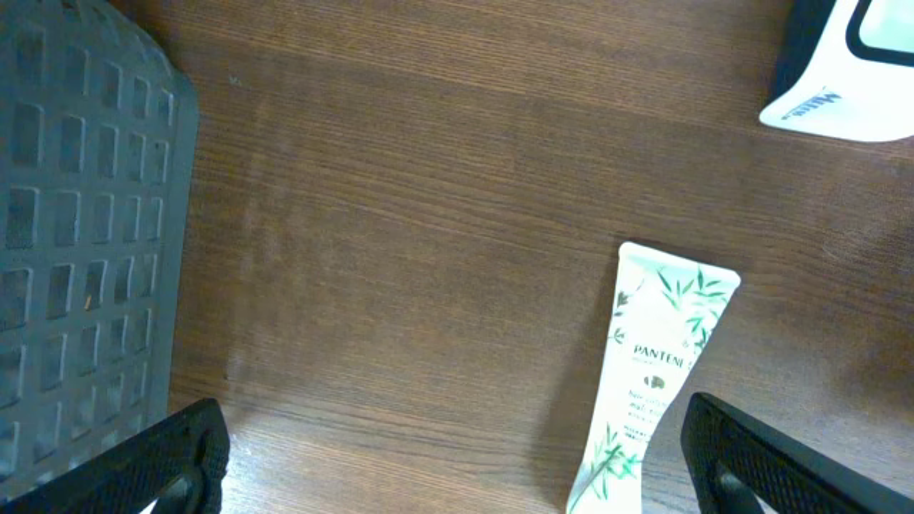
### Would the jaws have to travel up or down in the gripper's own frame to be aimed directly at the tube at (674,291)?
Down

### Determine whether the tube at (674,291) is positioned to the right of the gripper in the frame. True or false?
True

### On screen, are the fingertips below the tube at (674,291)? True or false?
True

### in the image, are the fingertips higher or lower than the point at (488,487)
Higher

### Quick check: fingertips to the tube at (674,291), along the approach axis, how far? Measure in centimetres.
18.5 centimetres

